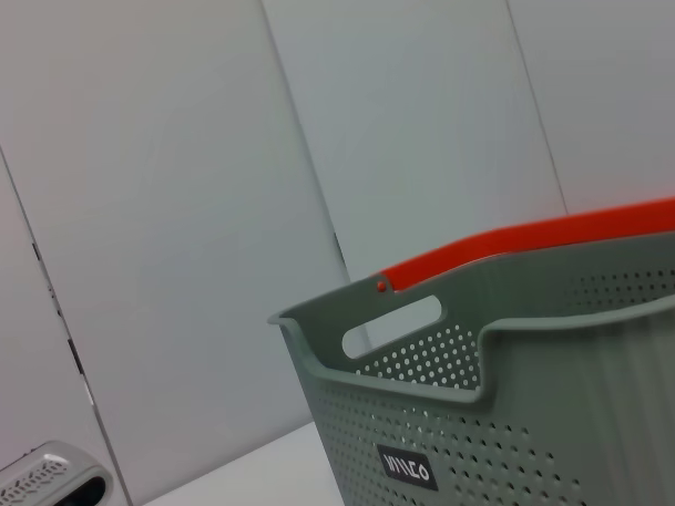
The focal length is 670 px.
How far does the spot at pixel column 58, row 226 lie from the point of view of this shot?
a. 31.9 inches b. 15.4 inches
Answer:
a. 31.9 inches
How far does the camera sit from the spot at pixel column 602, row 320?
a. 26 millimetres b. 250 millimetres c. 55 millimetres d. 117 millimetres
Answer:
b. 250 millimetres
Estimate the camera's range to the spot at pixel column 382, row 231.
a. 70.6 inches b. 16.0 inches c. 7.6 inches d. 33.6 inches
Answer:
d. 33.6 inches
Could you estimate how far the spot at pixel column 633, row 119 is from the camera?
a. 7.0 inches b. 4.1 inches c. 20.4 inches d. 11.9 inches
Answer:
c. 20.4 inches
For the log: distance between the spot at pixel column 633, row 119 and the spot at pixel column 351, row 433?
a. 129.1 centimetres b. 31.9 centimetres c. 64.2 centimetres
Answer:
b. 31.9 centimetres
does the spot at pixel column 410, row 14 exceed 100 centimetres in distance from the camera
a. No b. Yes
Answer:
a. No
